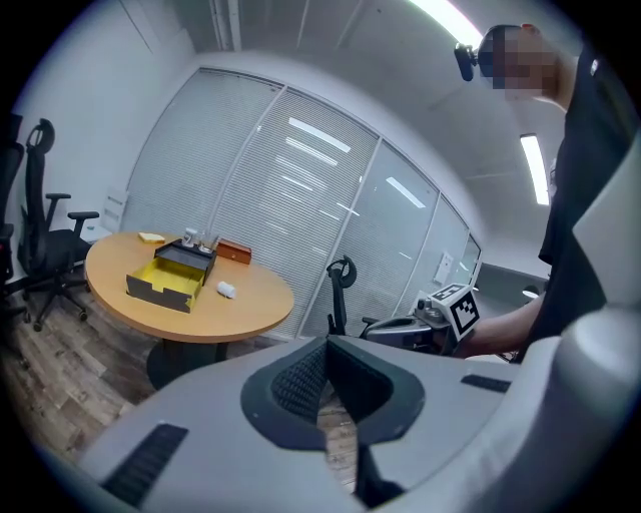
[request] At what distance from the camera does point (407, 239) appear?
[reply] Roughly 5.2 ft from the viewpoint.
[request] Which one is more distant from the lens: point (190, 236) or point (308, 142)?
[reply] Farther: point (308, 142)
[request] How far is point (322, 230) to point (376, 312)?
[reply] I'd say 3.7 ft.
[request] Is it the case that point (317, 287) is closer to the camera than point (376, 312)?
[reply] yes
[request] Is point (351, 118) at less than 1.7 ft from the camera?
[reply] no
[request] dist point (407, 239) to point (190, 236)?
[reply] 6.1 ft or so.
[request] Quick one: depth of point (322, 230)?
[reply] It's about 4.4 ft away.
